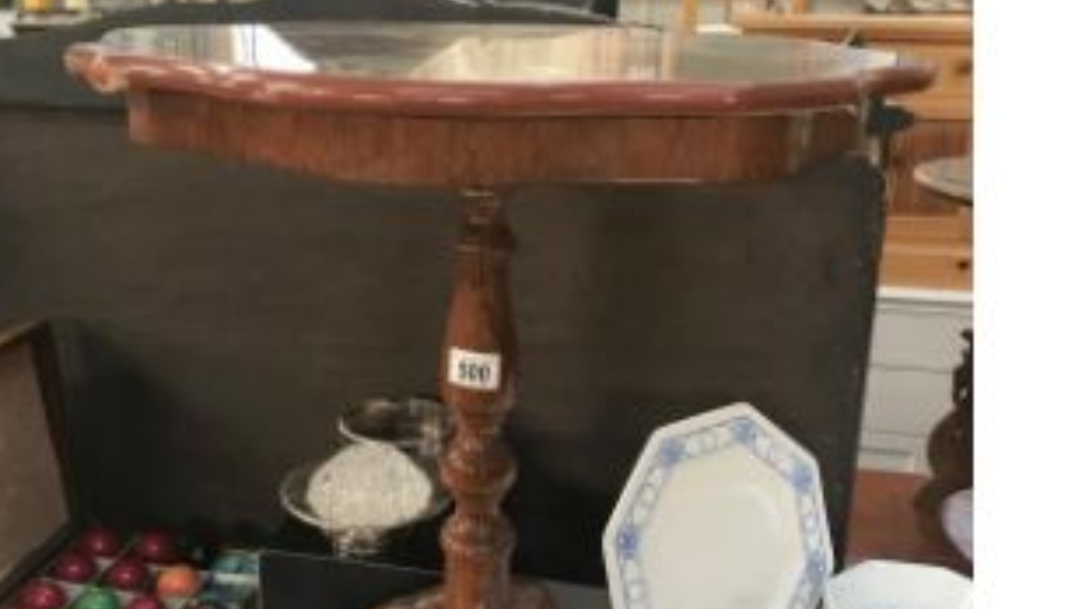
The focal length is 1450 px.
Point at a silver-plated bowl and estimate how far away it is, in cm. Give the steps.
Location: (355, 533)
Opposite edges: (281, 502), (439, 512)
Span in pixels = sqrt((439 - 281)^2 + (512 - 502)^2) = 158 px
True span: about 12.9 cm
Depth = focal length * true span / span in pixels = 1450 * 12.9 / 158 = 118.4 cm
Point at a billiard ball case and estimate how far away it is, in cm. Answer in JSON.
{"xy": [82, 600], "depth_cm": 133.9}
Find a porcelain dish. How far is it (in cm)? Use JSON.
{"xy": [716, 544], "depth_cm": 123.1}
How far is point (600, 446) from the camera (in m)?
1.358
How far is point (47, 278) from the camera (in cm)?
144.8
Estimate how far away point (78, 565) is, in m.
1.410
